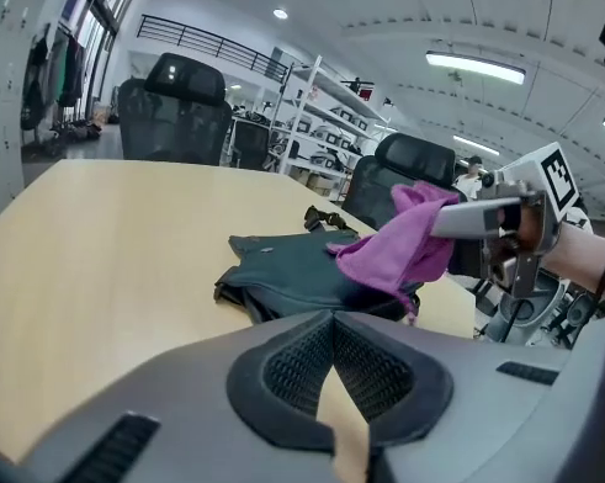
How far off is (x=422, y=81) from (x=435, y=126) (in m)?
1.829

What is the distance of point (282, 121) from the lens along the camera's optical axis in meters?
2.432

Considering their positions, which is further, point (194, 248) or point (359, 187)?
point (359, 187)

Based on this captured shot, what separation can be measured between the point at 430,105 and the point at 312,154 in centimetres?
318.0

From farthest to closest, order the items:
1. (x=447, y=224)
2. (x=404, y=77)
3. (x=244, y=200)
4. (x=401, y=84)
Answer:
(x=401, y=84), (x=404, y=77), (x=244, y=200), (x=447, y=224)

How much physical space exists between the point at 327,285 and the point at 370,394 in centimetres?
14.1

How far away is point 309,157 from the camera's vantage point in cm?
291.2

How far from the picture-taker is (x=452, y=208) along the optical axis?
124 millimetres

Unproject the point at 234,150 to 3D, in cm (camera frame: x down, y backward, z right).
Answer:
(-109.2, -210.5, -86.0)

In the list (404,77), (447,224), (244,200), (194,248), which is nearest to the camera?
(447,224)

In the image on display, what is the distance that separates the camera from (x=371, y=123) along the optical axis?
2931 millimetres

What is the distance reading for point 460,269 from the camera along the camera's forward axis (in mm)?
158

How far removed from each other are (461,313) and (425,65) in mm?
3806

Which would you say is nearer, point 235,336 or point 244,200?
point 235,336

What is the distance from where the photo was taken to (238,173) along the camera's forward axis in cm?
76.3

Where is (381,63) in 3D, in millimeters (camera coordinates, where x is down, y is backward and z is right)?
(-3342, -2370, 1371)

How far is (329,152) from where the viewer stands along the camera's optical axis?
2891 mm

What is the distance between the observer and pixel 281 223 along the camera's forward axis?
1.567ft

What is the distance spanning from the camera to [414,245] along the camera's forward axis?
0.136 meters

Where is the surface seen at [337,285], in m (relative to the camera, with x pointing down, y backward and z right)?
(0.051, -0.212, 0.039)

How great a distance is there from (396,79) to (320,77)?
228.5 cm

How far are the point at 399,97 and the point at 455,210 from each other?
5.122 metres

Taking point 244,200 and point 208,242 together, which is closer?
point 208,242
